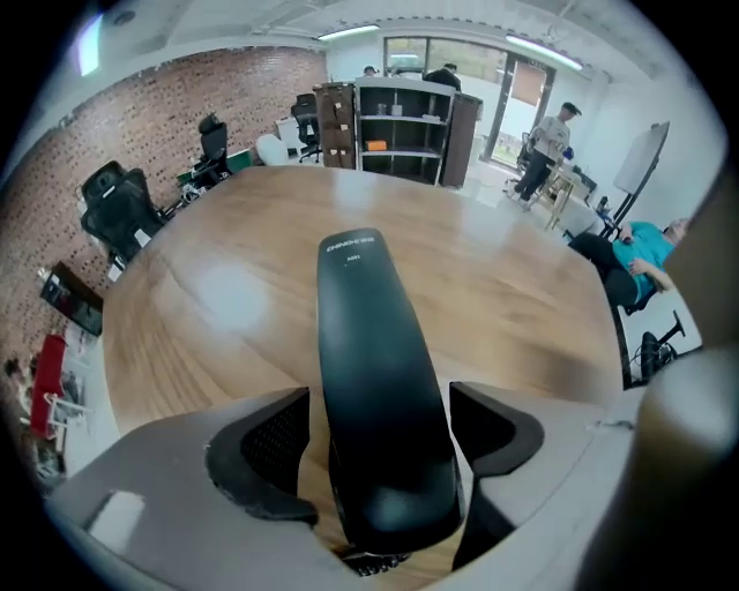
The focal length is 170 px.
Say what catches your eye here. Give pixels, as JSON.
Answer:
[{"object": "telephone", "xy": [370, 348]}]

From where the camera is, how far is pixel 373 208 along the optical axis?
0.202m

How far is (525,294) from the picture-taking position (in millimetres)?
135

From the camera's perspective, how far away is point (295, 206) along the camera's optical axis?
0.212 m

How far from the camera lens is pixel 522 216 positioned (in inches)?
59.22

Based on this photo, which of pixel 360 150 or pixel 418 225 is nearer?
pixel 418 225

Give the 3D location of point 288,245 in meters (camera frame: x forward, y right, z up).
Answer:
(0.167, -0.088, 0.054)

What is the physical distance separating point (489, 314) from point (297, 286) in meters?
0.159

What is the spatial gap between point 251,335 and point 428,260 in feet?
0.531

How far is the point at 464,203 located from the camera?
219 mm

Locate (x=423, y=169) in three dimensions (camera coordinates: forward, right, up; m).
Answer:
(1.469, 0.504, 1.274)

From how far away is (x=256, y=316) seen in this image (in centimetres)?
12.3

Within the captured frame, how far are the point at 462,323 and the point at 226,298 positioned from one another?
0.660ft

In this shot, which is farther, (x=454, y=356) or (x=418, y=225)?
(x=418, y=225)

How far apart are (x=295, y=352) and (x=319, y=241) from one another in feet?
0.365

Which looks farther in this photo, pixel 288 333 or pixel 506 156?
pixel 506 156

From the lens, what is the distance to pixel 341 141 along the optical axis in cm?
96.6

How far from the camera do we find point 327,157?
1063 millimetres
